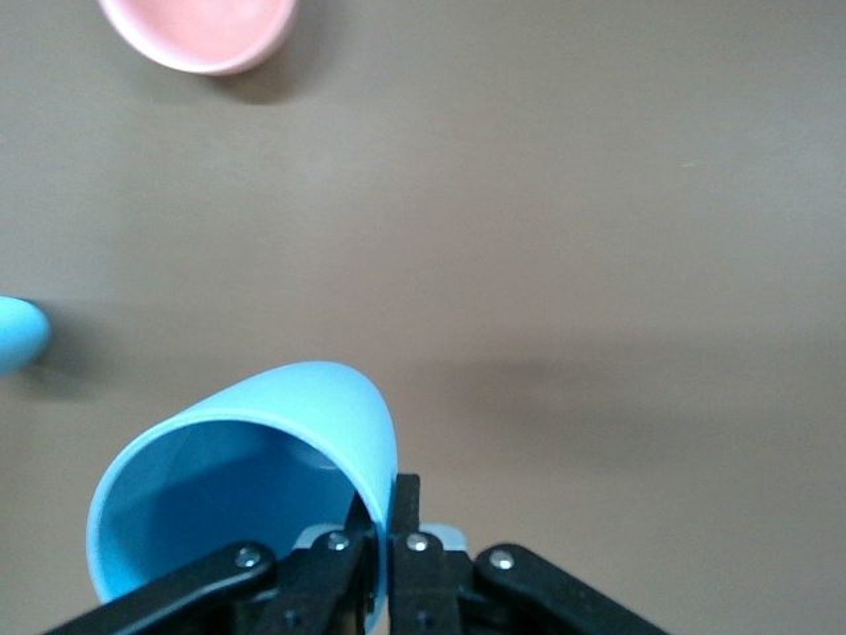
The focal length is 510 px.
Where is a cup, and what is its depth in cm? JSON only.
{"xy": [266, 462], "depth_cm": 21.5}
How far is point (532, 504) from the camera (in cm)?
44.0
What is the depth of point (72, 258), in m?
0.421
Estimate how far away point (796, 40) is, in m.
0.377
